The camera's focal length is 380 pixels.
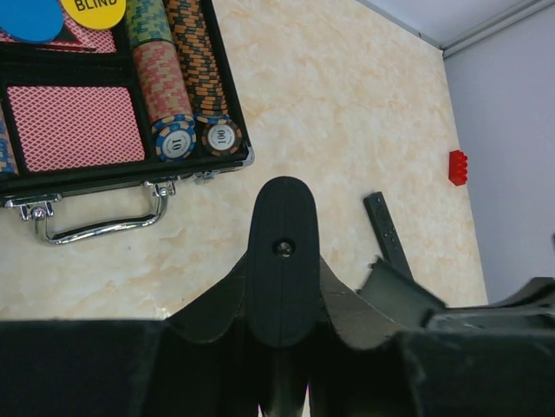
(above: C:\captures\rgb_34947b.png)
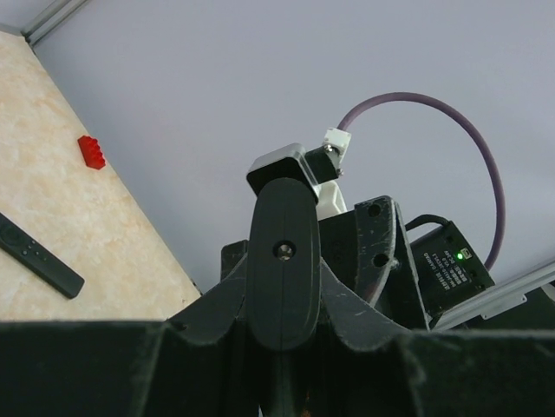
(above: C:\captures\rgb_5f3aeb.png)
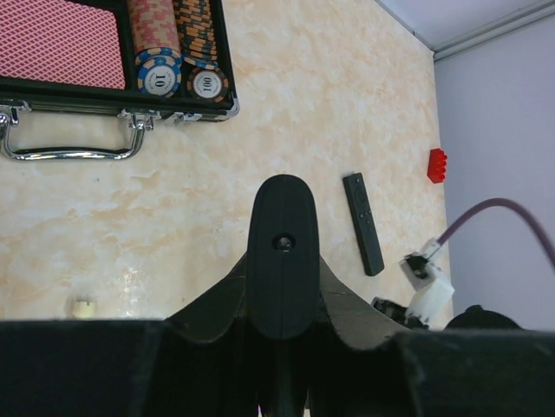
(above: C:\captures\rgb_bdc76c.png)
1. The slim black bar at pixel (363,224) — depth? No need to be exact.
Roughly 54 centimeters.
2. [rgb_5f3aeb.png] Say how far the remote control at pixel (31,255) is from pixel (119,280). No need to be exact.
roughly 16 centimeters
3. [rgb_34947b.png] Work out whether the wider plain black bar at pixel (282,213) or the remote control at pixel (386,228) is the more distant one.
The farther one is the remote control.
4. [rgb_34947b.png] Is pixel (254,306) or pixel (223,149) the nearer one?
That's pixel (254,306).
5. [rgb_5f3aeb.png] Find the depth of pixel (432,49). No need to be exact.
Approximately 73 centimeters.
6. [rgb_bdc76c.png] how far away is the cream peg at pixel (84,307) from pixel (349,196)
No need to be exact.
They're about 37 centimeters apart.
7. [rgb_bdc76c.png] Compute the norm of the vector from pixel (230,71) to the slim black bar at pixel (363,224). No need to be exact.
29 centimeters
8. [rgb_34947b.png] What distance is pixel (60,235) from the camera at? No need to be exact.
29 centimeters or so.
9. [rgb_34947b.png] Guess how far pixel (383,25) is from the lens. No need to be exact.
Approximately 68 centimeters.
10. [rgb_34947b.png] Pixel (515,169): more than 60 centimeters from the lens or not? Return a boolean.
true
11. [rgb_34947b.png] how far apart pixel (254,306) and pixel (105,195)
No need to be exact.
Roughly 28 centimeters in a straight line.
